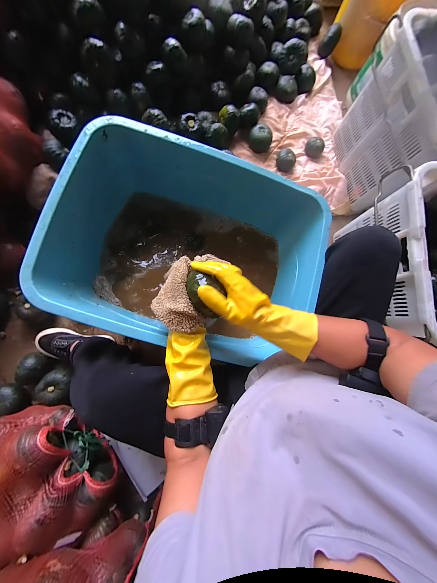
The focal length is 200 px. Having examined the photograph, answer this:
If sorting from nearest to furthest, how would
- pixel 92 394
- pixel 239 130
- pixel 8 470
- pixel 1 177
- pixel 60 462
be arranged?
1. pixel 92 394
2. pixel 8 470
3. pixel 60 462
4. pixel 1 177
5. pixel 239 130

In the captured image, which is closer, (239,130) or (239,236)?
(239,236)

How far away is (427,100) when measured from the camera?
19.57 inches

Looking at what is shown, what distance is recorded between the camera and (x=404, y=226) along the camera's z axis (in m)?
0.498

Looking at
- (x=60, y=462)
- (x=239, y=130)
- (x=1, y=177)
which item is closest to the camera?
(x=60, y=462)

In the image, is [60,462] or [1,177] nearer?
[60,462]

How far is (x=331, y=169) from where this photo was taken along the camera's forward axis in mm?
798

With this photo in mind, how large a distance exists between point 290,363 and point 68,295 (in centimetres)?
50.4

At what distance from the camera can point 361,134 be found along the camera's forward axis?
692 millimetres

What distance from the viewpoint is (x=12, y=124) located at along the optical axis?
0.552 meters

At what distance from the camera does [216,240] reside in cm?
64.0

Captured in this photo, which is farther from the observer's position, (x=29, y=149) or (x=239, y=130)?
(x=239, y=130)

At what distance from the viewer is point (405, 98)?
544 mm

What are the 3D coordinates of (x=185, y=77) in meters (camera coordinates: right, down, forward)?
(-0.111, -0.717, 0.657)

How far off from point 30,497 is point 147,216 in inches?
28.97

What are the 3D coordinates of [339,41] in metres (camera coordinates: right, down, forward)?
(0.510, -1.051, 0.824)

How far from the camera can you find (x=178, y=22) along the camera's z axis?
651mm

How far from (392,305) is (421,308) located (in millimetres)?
93

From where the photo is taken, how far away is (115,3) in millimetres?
552

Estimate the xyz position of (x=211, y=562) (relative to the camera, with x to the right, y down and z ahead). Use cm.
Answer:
(-0.6, 21.2, 15.3)

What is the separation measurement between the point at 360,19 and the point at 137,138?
103.7 centimetres

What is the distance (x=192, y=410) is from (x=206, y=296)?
18.3cm

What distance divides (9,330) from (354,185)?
52.66 inches
